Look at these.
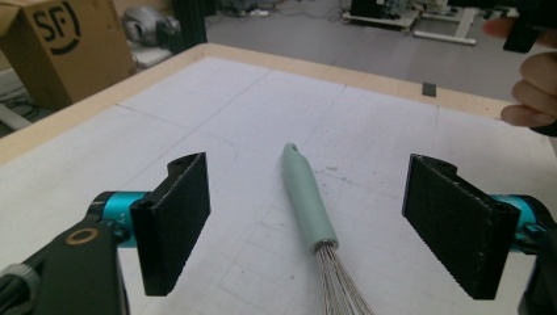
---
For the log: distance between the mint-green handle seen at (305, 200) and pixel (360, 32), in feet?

9.5 feet.

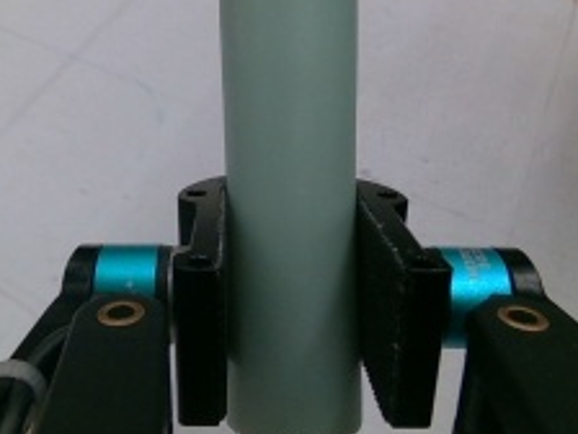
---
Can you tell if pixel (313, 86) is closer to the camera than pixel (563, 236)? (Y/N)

Y.

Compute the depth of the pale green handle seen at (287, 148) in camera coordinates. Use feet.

0.3 feet.

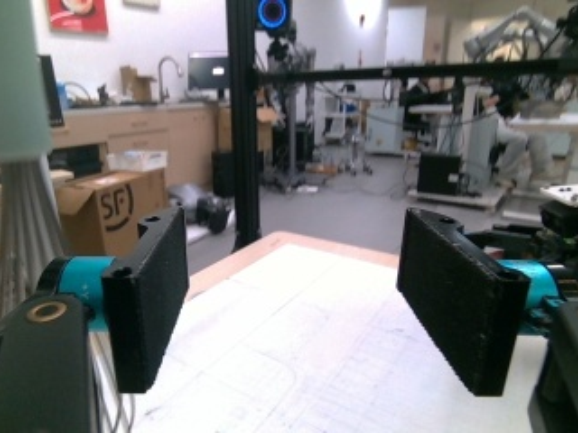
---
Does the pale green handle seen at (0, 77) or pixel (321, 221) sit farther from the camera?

Pixel (321, 221).

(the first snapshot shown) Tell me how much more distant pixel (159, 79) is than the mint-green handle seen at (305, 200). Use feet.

0.7 feet.

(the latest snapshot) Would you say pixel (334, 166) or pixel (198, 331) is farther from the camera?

Pixel (334, 166).

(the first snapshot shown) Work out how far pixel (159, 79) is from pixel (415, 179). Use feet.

1.4 feet.

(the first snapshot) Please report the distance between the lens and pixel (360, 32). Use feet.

9.0 feet.

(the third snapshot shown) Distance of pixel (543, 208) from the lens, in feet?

1.6 feet.

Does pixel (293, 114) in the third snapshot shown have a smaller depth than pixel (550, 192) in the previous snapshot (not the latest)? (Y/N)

N.

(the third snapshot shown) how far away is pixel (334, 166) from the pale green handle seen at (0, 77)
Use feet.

14.8 feet.

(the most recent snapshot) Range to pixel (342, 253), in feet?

2.8 feet.

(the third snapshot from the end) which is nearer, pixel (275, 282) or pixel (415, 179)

Pixel (415, 179).

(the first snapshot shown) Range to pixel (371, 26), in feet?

9.4 feet.

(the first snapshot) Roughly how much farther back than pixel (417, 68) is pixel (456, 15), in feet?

3.5 feet.

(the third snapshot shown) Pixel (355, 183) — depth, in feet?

13.6 feet.

